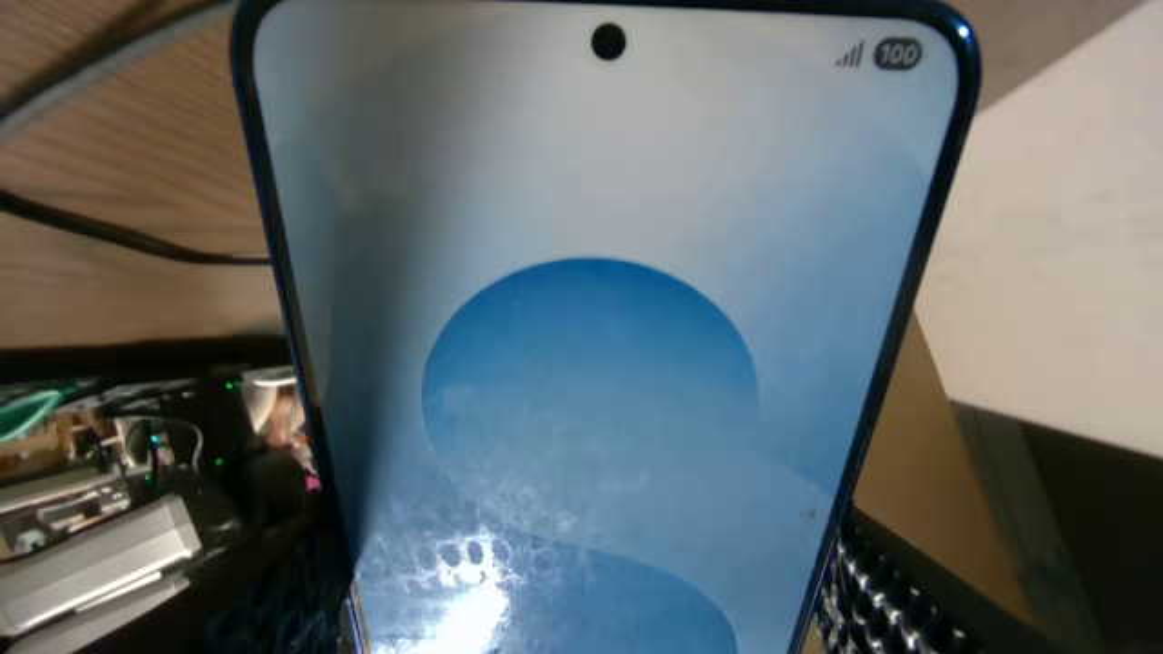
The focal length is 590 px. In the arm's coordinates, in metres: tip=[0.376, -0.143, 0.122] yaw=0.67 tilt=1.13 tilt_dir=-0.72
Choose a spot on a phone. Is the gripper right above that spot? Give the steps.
Phone: at (604, 197)
Spot straight below the gripper: (580, 536)
Offset right in the image: about 0.019 m
Offset up in the image: about 0.029 m
Image right, in the arm's axes = (cos(yaw), sin(yaw)) = (cos(0.67), sin(0.67)) = (0.784, 0.621)
Image up, in the arm's axes = (-sin(yaw), cos(yaw)) = (-0.621, 0.784)
Move = offset right * image right + offset up * image up = 0.019 * (0.784, 0.621) + 0.029 * (-0.621, 0.784) = (-0.003, 0.035) m
New position = tip + move = (0.376, -0.143) + (-0.003, 0.035) = (0.373, -0.108) m
Length of the move = sqrt((-0.003)^2 + 0.035^2) = 0.035 m
Lined up (within 0.02 m)? 0.035 >= 0.02, so no
